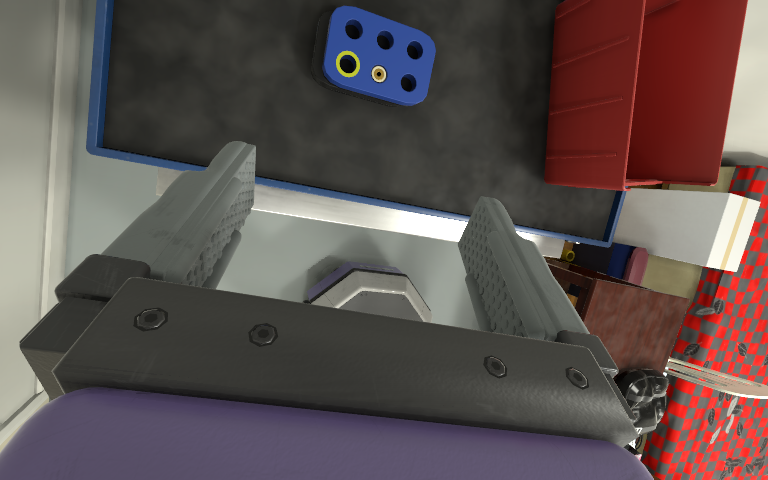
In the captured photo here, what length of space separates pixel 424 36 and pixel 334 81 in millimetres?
111

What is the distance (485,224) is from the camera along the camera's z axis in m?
0.142

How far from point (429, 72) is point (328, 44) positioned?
4.40 inches

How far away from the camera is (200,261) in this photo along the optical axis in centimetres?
9.9

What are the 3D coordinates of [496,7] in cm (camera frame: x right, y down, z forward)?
(13.9, -28.6, 42.7)

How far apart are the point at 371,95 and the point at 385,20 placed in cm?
7.4

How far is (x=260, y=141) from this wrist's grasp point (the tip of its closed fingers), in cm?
27.5

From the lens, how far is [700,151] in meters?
0.431

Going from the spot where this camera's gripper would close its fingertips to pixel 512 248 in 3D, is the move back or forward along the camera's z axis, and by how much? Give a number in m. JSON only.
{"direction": "back", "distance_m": 0.030}

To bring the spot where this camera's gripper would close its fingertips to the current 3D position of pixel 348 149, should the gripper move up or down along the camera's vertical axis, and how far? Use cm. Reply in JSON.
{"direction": "up", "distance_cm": 8.9}

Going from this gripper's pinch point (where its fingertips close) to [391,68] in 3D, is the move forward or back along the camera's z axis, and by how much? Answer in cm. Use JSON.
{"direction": "forward", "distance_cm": 21.7}

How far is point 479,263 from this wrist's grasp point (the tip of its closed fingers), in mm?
55

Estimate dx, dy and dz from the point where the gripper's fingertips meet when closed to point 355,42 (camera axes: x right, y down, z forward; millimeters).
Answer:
(-22, -184, 202)

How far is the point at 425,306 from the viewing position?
135.9cm

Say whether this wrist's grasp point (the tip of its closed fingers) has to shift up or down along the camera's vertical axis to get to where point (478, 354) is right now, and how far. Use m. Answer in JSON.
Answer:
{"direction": "down", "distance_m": 0.040}

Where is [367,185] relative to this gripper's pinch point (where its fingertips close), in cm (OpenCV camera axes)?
(-1.3, -4.9, 27.0)

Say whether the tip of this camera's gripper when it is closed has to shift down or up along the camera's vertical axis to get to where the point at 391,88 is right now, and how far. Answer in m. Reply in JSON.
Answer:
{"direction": "up", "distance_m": 0.145}

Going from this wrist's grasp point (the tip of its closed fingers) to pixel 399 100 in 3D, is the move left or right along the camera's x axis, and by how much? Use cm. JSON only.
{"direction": "right", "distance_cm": 2.4}

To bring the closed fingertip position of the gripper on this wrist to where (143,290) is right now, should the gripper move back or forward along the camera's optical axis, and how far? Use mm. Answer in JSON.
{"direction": "back", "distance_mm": 92}

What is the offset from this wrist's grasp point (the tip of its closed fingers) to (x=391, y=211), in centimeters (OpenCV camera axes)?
(1.8, -2.1, 31.9)
